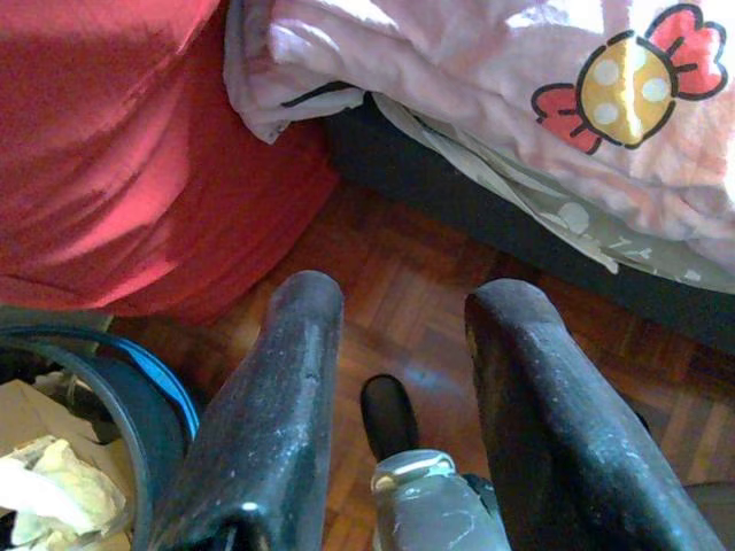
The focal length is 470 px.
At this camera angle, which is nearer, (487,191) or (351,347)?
(487,191)

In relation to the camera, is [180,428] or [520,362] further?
[180,428]

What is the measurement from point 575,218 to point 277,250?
0.411 m

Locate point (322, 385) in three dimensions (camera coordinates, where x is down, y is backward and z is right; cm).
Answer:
(1.6, -6.8, -0.7)

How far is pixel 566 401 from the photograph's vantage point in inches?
2.43

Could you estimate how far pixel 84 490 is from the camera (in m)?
0.502

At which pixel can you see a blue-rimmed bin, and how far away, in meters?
[105, 380], 0.429 meters

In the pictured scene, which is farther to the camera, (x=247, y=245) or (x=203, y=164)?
(x=247, y=245)

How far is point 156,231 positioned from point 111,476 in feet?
0.903

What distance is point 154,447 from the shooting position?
461 mm

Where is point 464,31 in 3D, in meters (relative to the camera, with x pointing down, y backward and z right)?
(-0.165, -0.318, 0.064)

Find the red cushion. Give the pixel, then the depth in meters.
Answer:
(128,150), 0.347 meters

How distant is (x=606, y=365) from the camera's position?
701 mm

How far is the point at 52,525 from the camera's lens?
0.528 metres

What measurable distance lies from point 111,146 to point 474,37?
0.259 m

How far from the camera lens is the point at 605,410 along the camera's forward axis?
0.198 ft

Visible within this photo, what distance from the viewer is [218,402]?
0.065 metres

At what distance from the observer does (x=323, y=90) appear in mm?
443

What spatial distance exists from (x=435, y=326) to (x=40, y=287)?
50.4cm
